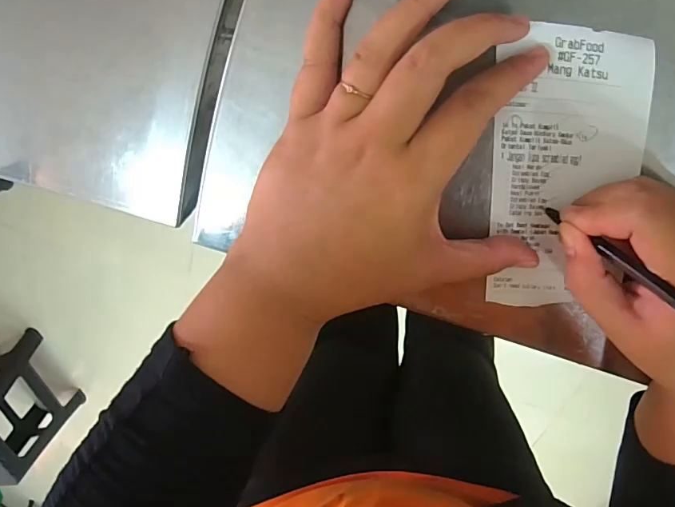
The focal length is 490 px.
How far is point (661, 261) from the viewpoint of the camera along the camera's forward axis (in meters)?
0.174

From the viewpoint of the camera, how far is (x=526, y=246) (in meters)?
0.243

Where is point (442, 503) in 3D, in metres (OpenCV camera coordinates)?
(0.095, 0.235, 0.412)

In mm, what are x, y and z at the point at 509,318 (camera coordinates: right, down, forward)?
(101, 37, 274)

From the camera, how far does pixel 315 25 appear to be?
206 millimetres

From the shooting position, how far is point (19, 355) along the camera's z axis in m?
1.453

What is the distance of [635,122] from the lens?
0.674 ft

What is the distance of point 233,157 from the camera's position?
0.250m

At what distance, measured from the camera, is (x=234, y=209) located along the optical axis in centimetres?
25.5

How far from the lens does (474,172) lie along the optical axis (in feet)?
0.782

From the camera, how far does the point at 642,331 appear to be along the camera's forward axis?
0.201 meters
